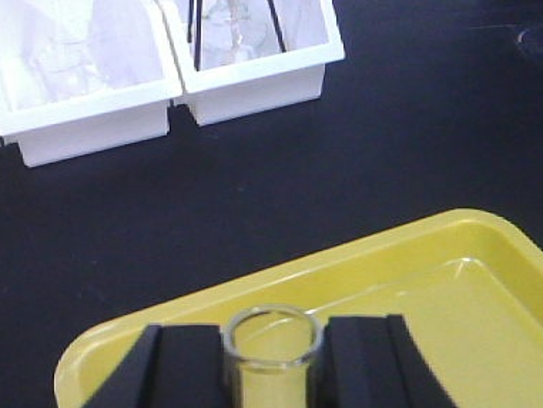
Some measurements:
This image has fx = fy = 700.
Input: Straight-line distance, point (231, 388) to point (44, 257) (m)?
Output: 0.470 m
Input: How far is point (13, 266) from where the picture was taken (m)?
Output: 0.534 m
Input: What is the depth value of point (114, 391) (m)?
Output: 0.092 m
